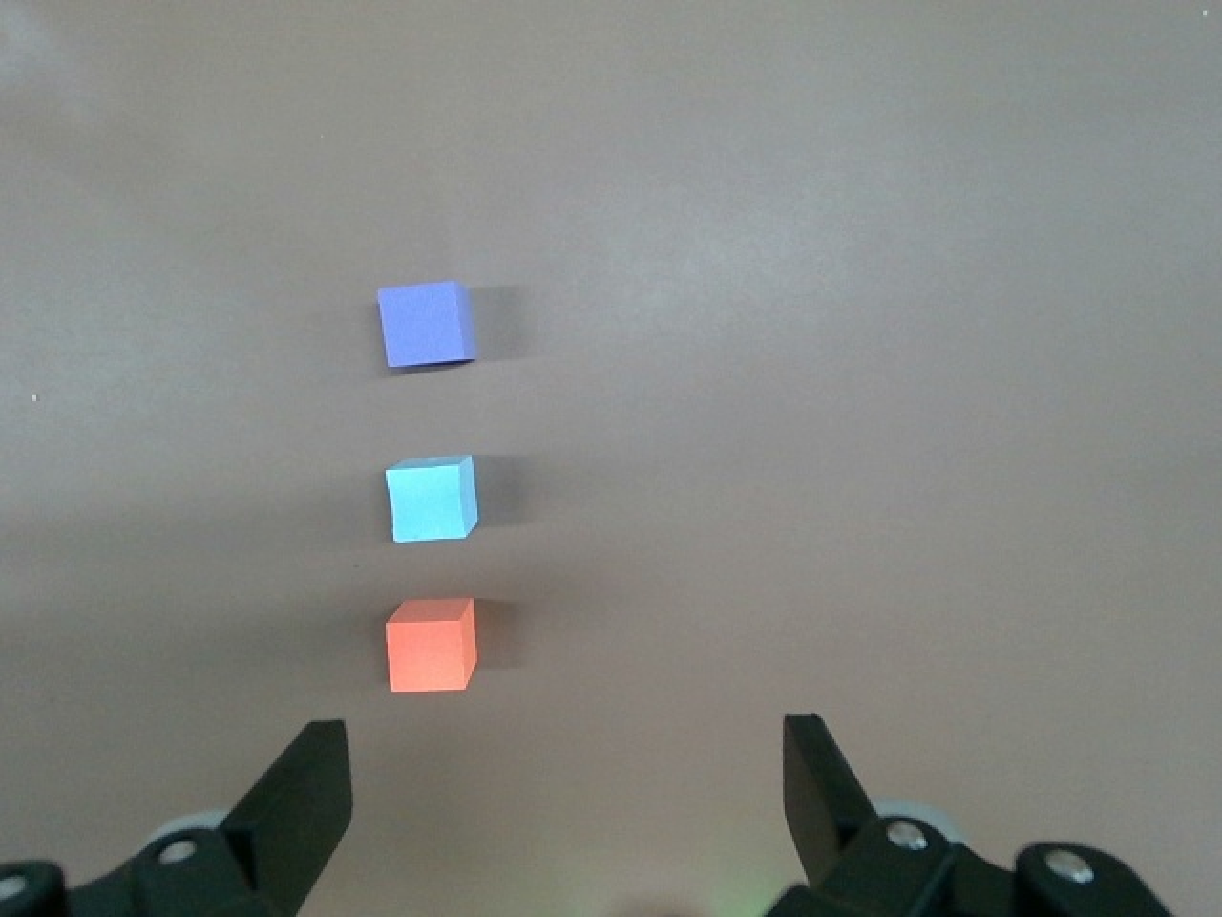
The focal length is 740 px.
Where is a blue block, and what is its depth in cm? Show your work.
Location: (434, 507)
Edges: (390, 503), (474, 495)
Size in the image = √((474 − 390)² + (503 − 495)²) = 84 px
True size ≈ 6.5 cm
Depth = focal length × true size ÷ size in the image = 740 × 6.5 ÷ 84 = 57.3 cm
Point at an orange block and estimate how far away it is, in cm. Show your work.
Location: (430, 631)
Edges: (429, 601), (434, 691)
Size in the image = √((434 − 429)² + (691 − 601)²) = 90 px
True size ≈ 7.5 cm
Depth = focal length × true size ÷ size in the image = 740 × 7.5 ÷ 90 = 61.7 cm
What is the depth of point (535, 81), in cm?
59.1
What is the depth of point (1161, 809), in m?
0.698
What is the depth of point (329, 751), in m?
0.139
